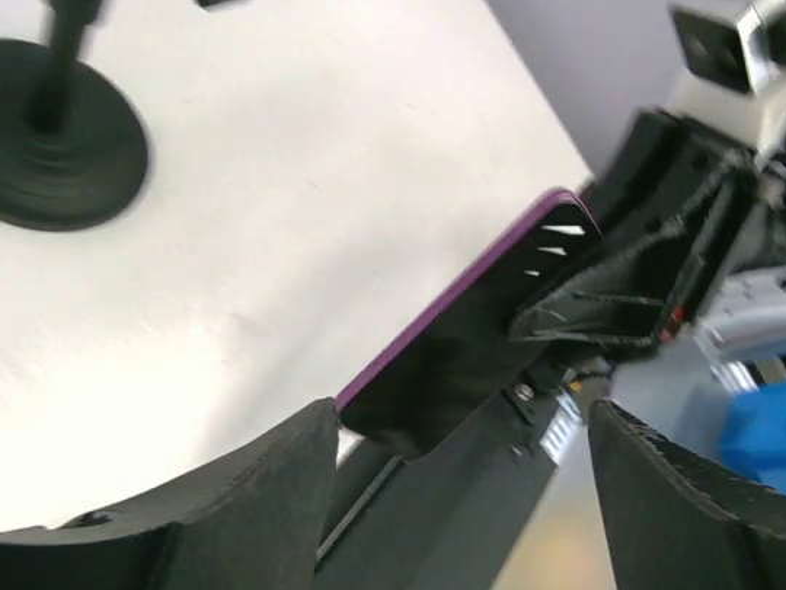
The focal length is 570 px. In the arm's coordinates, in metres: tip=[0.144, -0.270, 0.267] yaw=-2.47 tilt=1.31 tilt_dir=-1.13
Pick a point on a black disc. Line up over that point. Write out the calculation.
Black disc: pixel (76, 177)
Where the gripper would land: (177, 484)
Error right in the picture ≈ -0.086 m
Error up in the picture ≈ 0.164 m
Picture right, in the arm's axes = (cos(yaw), sin(yaw)) = (cos(-2.47), sin(-2.47)) = (-0.783, -0.622)
Picture up, in the arm's axes = (-sin(yaw), cos(yaw)) = (0.622, -0.783)
Move = error right * picture right + error up * picture up = -0.086 * (-0.783, -0.622) + 0.164 * (0.622, -0.783) = (0.169, -0.075) m
Target = tip + move = (0.144, -0.270) + (0.169, -0.075) = (0.313, -0.345) m
Distance to move = sqrt(0.169^2 + (-0.075)^2) = 0.185 m
Lined up before moving (within 0.02 m)? 0.185 >= 0.02, so no
